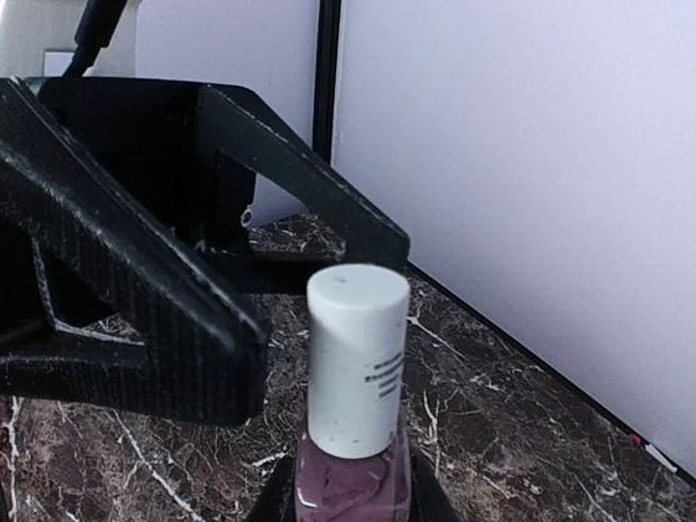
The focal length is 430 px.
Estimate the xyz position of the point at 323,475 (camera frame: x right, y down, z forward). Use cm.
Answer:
(-0.4, 3.6, 6.6)

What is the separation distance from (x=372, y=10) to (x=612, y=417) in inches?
29.87

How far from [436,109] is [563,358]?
0.43m

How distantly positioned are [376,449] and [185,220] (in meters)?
0.09

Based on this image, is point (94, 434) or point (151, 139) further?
point (94, 434)

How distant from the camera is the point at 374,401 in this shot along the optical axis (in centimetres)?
6.4

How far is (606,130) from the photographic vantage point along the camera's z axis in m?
0.43

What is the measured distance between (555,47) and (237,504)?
2.118 ft

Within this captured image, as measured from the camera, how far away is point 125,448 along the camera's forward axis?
0.42m

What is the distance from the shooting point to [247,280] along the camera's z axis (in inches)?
4.58

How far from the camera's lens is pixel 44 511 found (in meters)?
0.33

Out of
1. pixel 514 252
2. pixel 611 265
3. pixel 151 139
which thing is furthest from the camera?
pixel 514 252

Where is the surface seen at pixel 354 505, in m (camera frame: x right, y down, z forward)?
(0.001, 0.041, 0.063)

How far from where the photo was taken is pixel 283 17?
67.4 cm

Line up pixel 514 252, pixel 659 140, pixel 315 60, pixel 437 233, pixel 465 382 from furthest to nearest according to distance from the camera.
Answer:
pixel 315 60
pixel 437 233
pixel 514 252
pixel 465 382
pixel 659 140

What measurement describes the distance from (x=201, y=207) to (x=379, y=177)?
2.239 feet

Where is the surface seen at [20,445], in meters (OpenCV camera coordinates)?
(-0.408, 0.230, 0.386)

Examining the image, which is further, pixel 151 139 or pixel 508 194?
pixel 508 194

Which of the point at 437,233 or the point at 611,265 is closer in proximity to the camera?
the point at 611,265

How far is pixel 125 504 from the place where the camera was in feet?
1.20

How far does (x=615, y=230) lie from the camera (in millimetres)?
460

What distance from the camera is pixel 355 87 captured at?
750 millimetres

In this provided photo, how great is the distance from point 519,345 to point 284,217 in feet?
1.66
